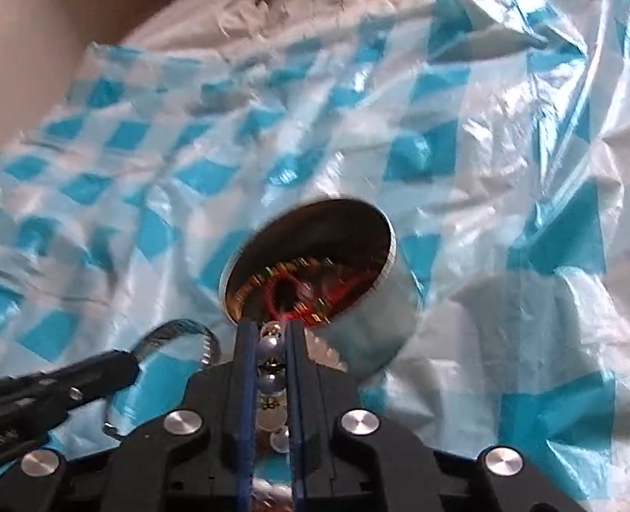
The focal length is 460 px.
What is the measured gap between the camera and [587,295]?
179 mm

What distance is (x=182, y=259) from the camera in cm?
34.2

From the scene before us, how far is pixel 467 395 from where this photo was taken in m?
0.184

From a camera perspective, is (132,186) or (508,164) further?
(132,186)

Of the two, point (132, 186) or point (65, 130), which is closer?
point (132, 186)

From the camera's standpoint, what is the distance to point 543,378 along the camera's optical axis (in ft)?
0.561

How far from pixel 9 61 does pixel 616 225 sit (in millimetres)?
1053

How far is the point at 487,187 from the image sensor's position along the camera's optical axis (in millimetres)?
275

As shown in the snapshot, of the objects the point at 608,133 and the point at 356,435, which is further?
the point at 608,133

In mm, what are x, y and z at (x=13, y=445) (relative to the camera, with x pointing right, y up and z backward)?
(-94, -63, -114)

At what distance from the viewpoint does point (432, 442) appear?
17.9 centimetres

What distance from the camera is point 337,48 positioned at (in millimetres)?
554

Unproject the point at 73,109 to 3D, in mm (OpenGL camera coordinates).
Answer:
(-386, 233, -636)

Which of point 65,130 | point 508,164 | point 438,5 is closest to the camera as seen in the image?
point 508,164

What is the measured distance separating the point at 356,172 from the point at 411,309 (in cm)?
14.6

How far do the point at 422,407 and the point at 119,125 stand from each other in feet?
1.910

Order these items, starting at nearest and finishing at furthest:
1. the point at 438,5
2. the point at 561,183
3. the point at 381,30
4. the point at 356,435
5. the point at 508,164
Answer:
the point at 356,435
the point at 561,183
the point at 508,164
the point at 438,5
the point at 381,30

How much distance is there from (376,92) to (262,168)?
0.139 meters

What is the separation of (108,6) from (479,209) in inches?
43.61

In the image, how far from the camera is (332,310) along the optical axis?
0.243 metres

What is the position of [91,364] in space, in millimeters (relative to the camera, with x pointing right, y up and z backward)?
(-101, -51, -188)

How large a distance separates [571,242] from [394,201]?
132 millimetres

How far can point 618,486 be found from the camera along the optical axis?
0.388ft
